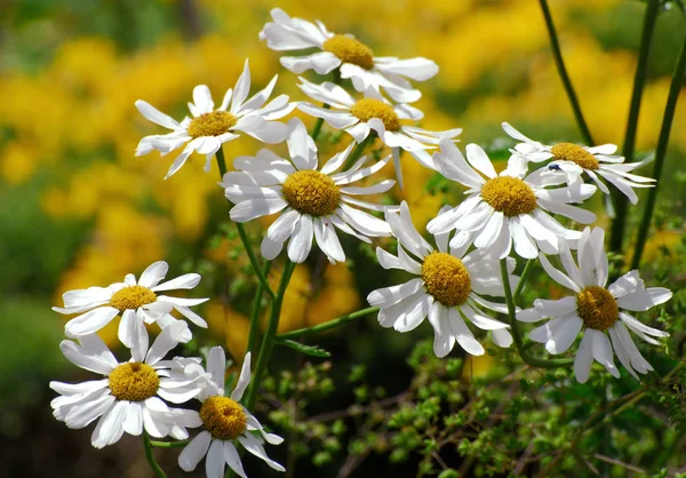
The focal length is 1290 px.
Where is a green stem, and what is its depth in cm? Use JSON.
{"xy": [245, 234], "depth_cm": 27.8}
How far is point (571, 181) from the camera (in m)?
0.27
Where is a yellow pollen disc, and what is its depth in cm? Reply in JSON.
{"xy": [509, 196], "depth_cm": 26.9}
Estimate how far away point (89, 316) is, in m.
0.27
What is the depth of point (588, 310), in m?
0.27
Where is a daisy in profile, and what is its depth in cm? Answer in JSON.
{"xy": [344, 56], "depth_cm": 32.2}
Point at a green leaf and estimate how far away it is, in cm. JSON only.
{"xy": [305, 348], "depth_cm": 27.7}
